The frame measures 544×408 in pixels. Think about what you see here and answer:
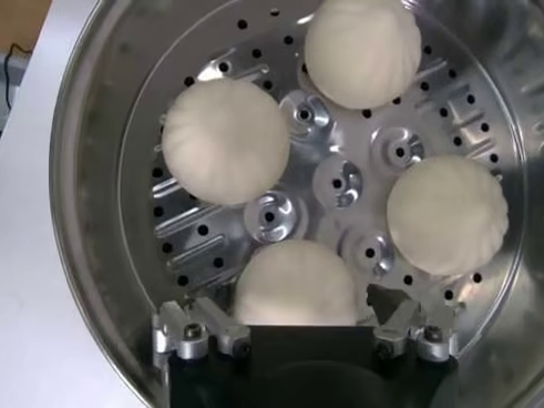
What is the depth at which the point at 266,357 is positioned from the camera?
0.145 m

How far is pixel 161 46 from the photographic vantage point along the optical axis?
22.3 centimetres

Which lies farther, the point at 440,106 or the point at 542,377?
the point at 440,106

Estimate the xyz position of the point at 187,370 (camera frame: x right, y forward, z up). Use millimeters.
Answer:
(-32, 137, -63)

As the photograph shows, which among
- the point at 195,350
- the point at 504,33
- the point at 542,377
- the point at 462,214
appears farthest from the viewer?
the point at 504,33

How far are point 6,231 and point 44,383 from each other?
0.153m

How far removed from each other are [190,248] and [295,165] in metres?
0.088

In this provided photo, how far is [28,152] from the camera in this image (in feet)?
1.247

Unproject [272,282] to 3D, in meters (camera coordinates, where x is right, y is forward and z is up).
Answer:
(0.000, 0.235, -0.051)

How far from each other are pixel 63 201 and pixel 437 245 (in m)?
0.199

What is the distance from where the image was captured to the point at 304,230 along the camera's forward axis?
0.241 metres

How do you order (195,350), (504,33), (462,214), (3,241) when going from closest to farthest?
1. (195,350)
2. (462,214)
3. (504,33)
4. (3,241)

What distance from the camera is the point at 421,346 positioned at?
5.78 inches

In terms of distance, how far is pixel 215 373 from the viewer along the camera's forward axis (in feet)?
0.448

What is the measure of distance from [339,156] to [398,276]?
0.090 meters

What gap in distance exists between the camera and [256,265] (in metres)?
0.242

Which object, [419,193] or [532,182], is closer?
[419,193]

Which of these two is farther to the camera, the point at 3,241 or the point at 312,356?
the point at 3,241

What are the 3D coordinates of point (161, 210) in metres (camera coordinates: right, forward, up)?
(-0.072, 0.239, -0.004)

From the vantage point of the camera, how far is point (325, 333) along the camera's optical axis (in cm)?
15.8

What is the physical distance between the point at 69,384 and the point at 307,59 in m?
0.366

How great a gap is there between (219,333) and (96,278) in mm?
66

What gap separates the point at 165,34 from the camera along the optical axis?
221 millimetres
